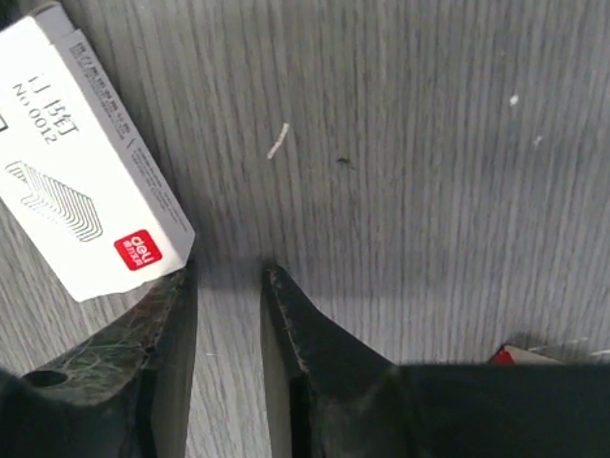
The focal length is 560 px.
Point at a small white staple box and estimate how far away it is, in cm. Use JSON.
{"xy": [22, 95], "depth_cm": 11.0}
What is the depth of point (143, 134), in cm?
13.0
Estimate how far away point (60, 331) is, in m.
0.167
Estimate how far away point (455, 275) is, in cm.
14.4
